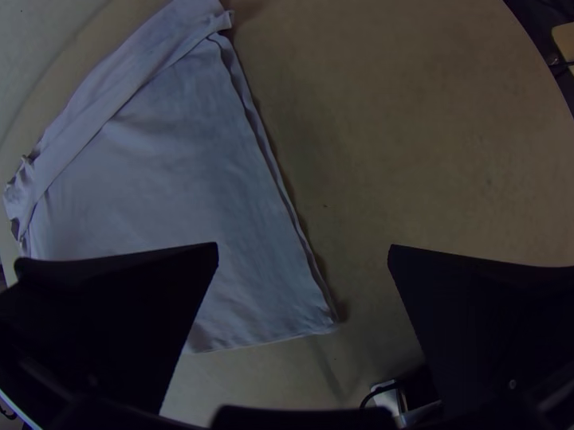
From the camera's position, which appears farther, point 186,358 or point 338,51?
point 186,358

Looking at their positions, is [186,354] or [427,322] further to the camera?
[186,354]

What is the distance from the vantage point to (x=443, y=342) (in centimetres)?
6.8

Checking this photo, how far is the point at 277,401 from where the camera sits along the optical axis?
0.815ft

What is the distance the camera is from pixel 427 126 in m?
0.199

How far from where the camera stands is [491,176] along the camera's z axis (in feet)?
0.614

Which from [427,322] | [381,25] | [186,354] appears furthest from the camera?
[186,354]

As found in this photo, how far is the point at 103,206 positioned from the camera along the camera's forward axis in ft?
0.946

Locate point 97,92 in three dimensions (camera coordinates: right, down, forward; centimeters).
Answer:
(-26.0, -15.4, 27.7)

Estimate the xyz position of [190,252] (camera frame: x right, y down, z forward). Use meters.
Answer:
(-0.032, 0.013, 0.089)

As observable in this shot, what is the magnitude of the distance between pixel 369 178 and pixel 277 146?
0.083 m

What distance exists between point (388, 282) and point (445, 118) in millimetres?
149

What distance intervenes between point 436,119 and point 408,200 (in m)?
0.075

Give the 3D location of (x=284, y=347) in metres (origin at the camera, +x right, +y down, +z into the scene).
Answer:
(-0.004, 0.128, 0.241)

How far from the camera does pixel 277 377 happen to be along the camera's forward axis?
246mm

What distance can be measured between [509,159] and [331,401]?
0.292 meters

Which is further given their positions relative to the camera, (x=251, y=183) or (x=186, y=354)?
(x=186, y=354)

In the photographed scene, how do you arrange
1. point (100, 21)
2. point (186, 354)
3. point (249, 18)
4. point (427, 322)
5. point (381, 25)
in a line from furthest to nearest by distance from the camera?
point (100, 21) → point (186, 354) → point (249, 18) → point (381, 25) → point (427, 322)

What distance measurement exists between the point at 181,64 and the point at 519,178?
0.364m

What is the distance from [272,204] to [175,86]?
0.168 metres

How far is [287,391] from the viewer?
0.802 ft

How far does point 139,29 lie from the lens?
24.7 cm

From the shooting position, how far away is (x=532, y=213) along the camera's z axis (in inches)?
6.98
